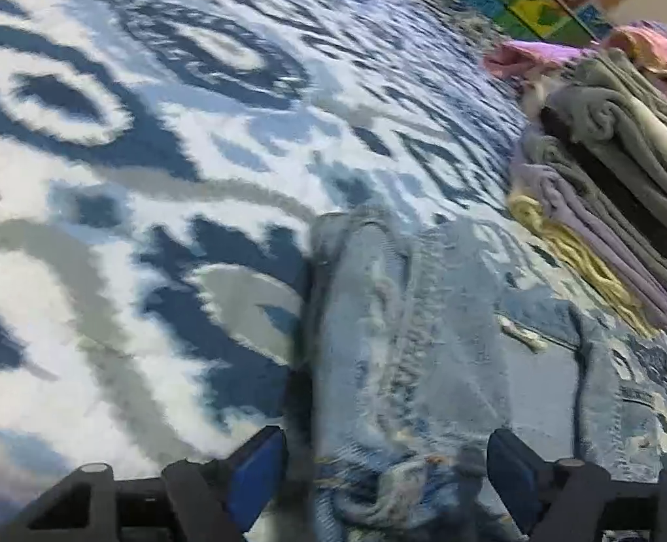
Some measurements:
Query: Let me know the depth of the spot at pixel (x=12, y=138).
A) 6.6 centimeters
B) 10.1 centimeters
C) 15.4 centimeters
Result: C)
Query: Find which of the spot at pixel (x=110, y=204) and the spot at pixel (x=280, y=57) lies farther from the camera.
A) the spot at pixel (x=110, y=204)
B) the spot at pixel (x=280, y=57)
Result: B)
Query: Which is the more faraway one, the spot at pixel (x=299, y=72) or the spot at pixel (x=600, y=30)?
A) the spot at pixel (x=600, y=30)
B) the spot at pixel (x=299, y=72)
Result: A)
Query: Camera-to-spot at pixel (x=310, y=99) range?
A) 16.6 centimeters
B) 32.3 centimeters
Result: B)
